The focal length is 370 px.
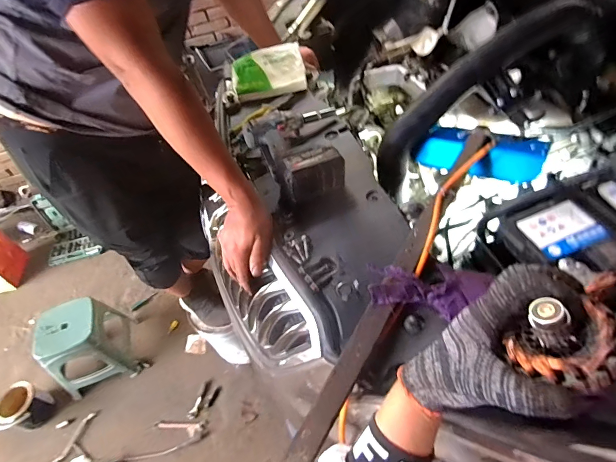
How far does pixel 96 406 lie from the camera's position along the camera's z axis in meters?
1.613

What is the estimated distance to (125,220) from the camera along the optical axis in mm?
883

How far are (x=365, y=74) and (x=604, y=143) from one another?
0.623m

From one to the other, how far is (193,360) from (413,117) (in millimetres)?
1578

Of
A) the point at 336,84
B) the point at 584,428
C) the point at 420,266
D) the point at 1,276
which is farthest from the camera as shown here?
the point at 1,276

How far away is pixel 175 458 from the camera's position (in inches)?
56.70

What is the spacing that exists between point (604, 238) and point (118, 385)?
1.814 meters

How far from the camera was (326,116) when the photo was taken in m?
0.845

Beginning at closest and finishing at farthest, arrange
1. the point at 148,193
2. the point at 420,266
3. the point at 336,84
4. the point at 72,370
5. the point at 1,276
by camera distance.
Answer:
1. the point at 420,266
2. the point at 148,193
3. the point at 336,84
4. the point at 72,370
5. the point at 1,276

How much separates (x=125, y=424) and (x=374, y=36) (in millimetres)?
1865

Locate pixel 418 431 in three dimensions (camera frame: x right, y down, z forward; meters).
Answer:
(0.100, 0.182, 0.340)

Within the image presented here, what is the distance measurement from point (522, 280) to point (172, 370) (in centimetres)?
179.2

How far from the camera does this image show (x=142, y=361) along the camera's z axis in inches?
67.66

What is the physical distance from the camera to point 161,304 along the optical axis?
6.145 ft

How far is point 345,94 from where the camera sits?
136.0 cm

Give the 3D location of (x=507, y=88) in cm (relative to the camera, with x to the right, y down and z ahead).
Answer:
(37.5, -26.7, 70.4)

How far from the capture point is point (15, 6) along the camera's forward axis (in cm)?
57.9

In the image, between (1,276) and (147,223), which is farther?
(1,276)

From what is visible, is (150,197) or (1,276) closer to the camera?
(150,197)

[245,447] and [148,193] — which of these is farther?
[245,447]

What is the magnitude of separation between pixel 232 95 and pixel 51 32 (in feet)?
1.326

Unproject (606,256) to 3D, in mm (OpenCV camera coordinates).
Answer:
(412, 35, 517)

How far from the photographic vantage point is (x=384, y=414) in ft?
1.160
